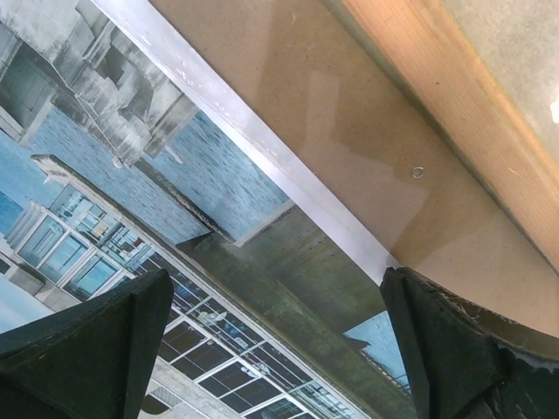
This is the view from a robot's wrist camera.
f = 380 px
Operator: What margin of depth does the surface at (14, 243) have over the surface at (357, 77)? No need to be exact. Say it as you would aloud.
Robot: six centimetres
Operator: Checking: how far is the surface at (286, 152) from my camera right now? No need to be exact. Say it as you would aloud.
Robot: thirteen centimetres
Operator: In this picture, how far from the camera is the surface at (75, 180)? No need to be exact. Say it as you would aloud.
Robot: fifteen centimetres
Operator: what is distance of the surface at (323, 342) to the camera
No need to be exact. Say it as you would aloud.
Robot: eighteen centimetres
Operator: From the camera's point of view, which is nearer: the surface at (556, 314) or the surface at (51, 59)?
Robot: the surface at (51, 59)
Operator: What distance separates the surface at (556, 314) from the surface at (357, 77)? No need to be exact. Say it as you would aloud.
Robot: thirteen centimetres
